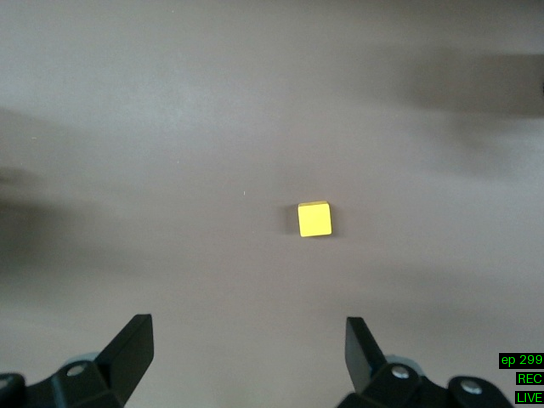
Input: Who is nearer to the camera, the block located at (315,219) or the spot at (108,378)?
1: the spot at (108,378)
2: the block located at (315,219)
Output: 1: the spot at (108,378)
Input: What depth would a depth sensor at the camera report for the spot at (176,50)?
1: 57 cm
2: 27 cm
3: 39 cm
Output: 1: 57 cm
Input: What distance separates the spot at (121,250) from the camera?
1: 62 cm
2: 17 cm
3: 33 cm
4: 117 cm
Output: 1: 62 cm
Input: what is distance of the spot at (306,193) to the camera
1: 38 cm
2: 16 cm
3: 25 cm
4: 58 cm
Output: 4: 58 cm
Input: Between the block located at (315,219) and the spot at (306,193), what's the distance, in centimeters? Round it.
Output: 7 cm
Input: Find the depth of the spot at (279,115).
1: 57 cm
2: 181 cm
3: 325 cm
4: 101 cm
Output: 1: 57 cm
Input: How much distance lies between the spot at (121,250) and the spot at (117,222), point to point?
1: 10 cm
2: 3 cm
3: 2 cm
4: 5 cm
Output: 4: 5 cm
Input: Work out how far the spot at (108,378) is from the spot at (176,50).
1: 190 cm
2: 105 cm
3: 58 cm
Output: 3: 58 cm
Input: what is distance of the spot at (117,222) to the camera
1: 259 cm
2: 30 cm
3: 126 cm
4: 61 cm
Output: 4: 61 cm
